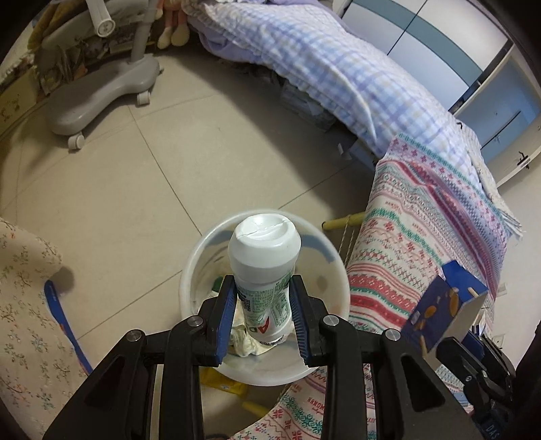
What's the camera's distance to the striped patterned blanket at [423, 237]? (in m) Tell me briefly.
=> Around 0.285 meters.
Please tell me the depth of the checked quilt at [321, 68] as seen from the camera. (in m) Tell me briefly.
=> Maybe 0.447 meters.
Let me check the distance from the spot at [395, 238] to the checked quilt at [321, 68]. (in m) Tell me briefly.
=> 0.507 meters
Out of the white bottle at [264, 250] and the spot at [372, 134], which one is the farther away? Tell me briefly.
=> The spot at [372, 134] is the farther one.
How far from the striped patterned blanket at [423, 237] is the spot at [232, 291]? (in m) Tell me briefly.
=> Roughly 0.343 meters.
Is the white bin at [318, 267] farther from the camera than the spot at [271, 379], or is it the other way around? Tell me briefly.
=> The white bin at [318, 267] sits farther back.
